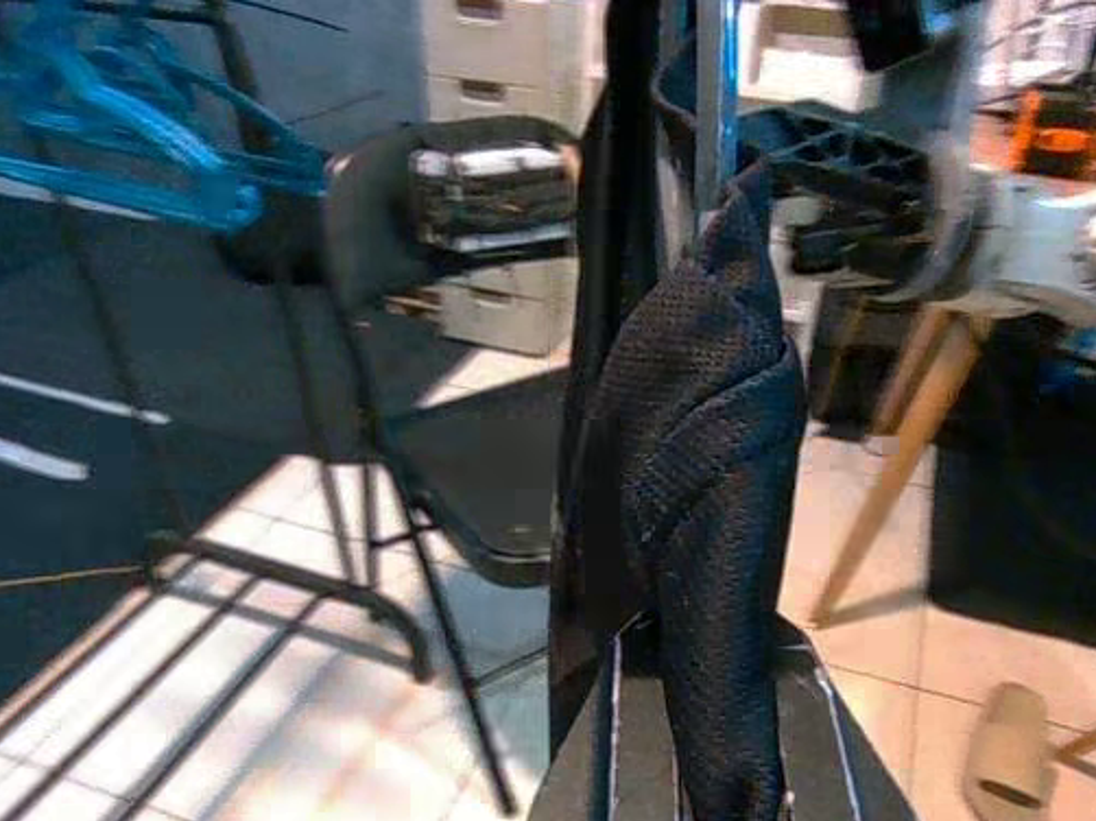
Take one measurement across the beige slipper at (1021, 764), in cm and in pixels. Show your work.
Real size ~ 10.7 cm
Edge pixels: (969, 755), (1053, 770)
Size in pixels = sqrt((1053 - 969)**2 + (770 - 755)**2) = 85 px
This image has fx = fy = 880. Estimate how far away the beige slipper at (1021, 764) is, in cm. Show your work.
Distance = focal length * real size / size in pixels = 880 * 10.7 / 85 = 110.8 cm
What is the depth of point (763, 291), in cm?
8.5
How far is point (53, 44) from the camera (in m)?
0.675
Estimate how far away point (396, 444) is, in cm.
101.7
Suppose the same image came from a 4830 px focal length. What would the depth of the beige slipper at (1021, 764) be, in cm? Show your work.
Distance = focal length * real size / size in pixels = 4830 * 10.7 / 85 = 608.0 cm
